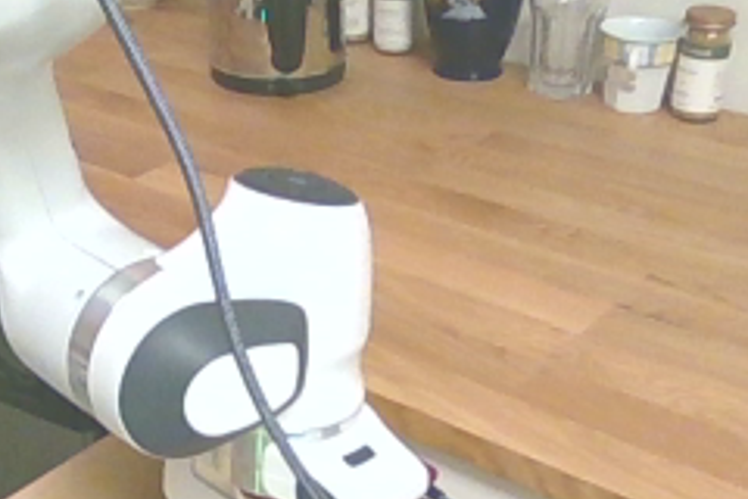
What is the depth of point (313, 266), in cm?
62.2
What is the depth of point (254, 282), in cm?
60.3
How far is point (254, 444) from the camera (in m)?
0.677
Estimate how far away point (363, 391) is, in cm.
69.2
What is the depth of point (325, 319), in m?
0.639
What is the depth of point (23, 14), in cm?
45.4
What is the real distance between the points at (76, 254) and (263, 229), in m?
0.100
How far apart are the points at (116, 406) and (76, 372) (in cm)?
3.3
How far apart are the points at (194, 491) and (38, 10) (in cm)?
39.2
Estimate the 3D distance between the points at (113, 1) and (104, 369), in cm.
18.6
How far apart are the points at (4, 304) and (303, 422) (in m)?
0.173
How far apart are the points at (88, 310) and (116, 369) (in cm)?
3.9
